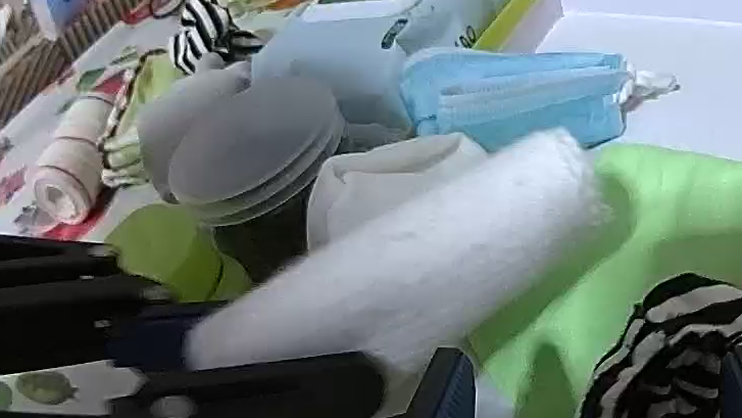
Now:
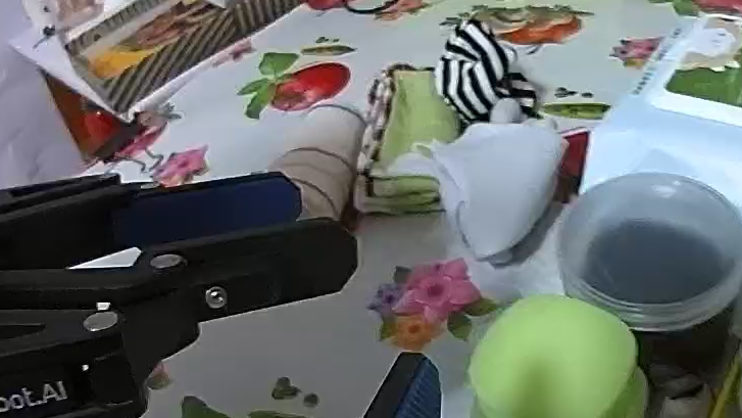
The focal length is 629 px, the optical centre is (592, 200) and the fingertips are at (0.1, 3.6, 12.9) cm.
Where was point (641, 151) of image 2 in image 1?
[286, 65]
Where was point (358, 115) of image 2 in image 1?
[107, 101]
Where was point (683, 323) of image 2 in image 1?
[256, 209]
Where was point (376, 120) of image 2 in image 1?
[120, 102]
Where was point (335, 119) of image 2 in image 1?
[85, 107]
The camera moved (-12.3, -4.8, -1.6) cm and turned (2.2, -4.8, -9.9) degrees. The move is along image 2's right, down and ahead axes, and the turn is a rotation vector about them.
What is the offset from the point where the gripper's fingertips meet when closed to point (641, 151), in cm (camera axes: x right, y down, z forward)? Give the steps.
Match in image 1: (286, 65)
Lens distortion: too large to triangulate
Depth by eye ≈ 27.8 cm
Right of the camera = (x - centre x) · depth / focal length = (641 - 592) · 27.8 / 629 = 2.2 cm
Down from the camera = (y - centre y) · depth / focal length = (151 - 200) · 27.8 / 629 = -2.2 cm
Offset = (right, down, depth) - fingertips = (2.2, -2.2, 27.8) - (0.1, 3.6, 12.9) = (2.1, -5.8, 14.9) cm
If I closed now, would that point be between the fingertips? no
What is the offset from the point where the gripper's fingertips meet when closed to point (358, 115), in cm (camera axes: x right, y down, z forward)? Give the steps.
Match in image 1: (107, 101)
Lens distortion: too large to triangulate
Depth by eye ≈ 33.8 cm
Right of the camera ≈ -13.3 cm
Down from the camera ≈ -4.8 cm
Offset = (right, down, depth) - fingertips = (-13.3, -4.8, 33.8) - (0.1, 3.6, 12.9) = (-13.4, -8.4, 20.9) cm
If I closed now, would that point be between the fingertips? no
